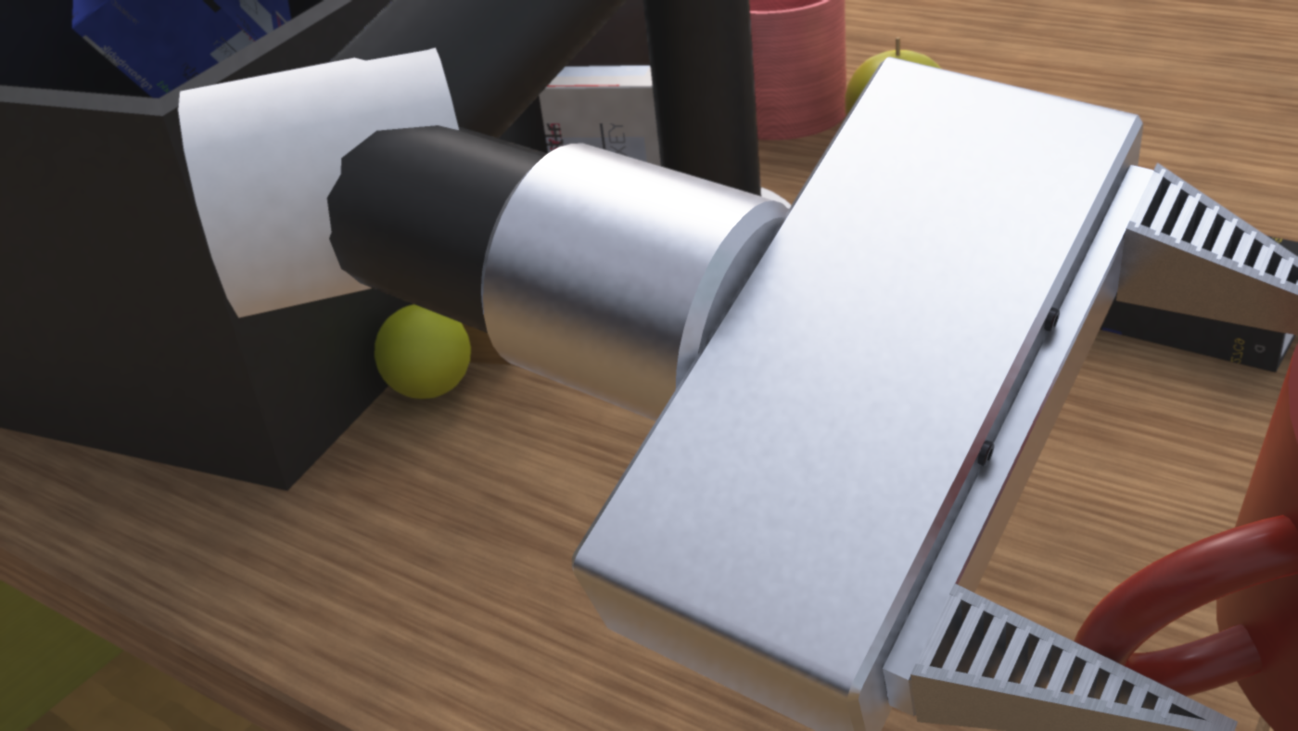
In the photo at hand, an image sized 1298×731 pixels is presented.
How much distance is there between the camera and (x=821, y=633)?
0.235m

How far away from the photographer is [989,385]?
255mm

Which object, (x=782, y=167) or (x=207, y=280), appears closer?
(x=207, y=280)

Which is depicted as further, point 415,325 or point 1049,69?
point 1049,69

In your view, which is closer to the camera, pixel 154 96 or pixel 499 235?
pixel 499 235

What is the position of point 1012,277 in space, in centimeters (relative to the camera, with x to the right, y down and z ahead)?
(7.5, -1.8, 26.8)

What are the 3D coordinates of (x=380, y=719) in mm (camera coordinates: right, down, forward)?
(-91, 119, 440)

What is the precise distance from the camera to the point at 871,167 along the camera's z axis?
0.960 feet

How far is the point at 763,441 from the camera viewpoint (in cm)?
25.9

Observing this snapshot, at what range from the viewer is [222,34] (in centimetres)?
65.6

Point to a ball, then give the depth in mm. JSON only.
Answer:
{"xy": [422, 352], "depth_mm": 569}

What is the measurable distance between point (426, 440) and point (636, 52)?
0.340 metres

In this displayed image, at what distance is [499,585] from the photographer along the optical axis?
19.24 inches

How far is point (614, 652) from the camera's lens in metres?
0.455

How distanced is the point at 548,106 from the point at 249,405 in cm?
24.2

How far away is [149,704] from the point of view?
1.367 metres

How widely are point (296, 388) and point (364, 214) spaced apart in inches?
9.62

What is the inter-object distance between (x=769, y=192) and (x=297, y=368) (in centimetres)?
25.1
